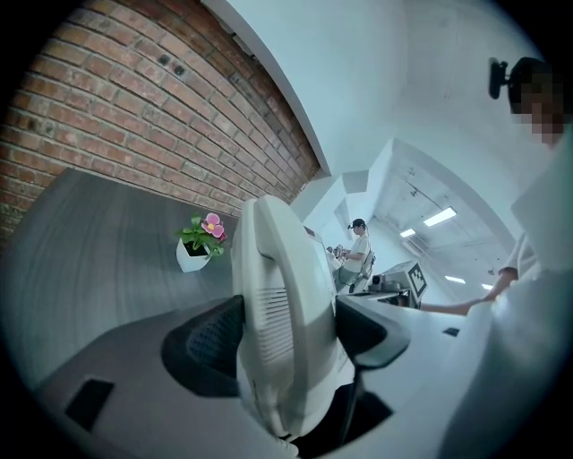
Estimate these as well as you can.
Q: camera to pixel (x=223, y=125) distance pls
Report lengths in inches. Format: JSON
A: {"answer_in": 17.7}
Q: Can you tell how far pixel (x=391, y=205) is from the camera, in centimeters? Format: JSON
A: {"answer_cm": 355.0}
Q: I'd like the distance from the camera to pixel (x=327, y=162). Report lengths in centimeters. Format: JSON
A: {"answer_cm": 85.3}
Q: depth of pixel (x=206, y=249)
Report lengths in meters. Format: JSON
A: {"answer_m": 0.319}
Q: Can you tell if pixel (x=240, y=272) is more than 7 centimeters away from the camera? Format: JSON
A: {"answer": true}
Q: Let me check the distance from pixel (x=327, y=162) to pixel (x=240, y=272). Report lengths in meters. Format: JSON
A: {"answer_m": 0.957}
